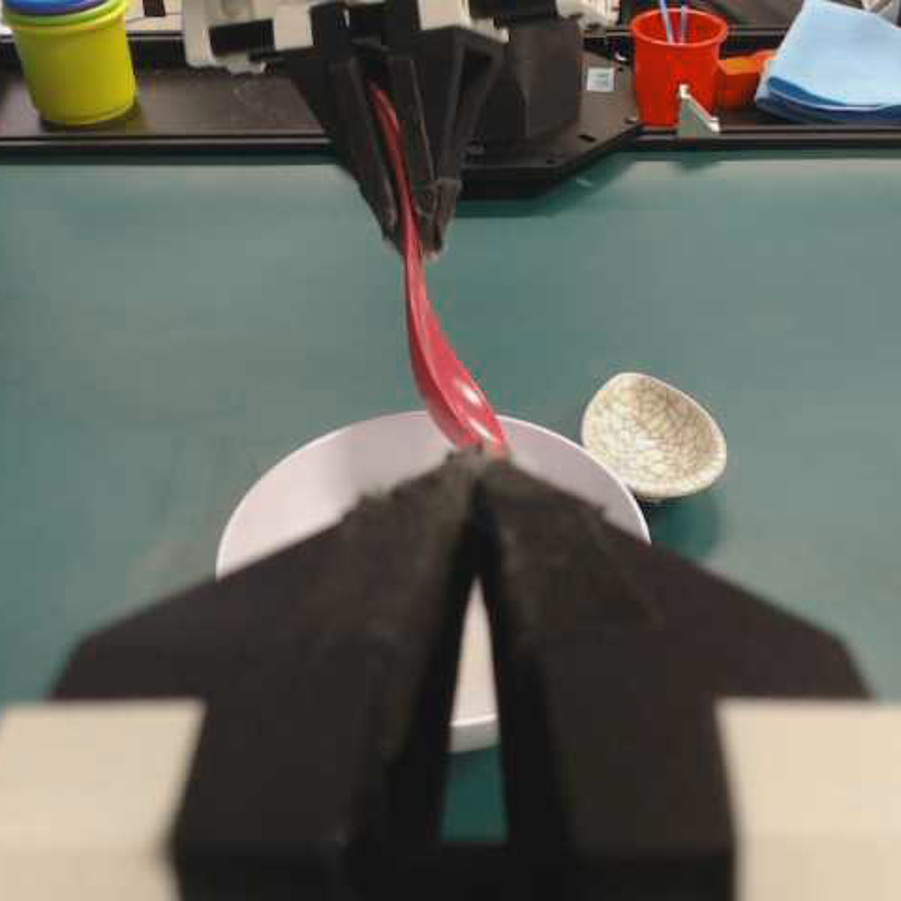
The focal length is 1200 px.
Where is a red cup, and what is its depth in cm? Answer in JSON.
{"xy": [674, 62], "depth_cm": 79.4}
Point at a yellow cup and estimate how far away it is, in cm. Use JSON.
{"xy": [70, 57], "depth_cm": 80.5}
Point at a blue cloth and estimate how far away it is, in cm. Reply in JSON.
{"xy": [879, 72], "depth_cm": 83.9}
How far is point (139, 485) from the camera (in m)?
0.544
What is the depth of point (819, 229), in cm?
71.5
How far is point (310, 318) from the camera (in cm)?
64.9
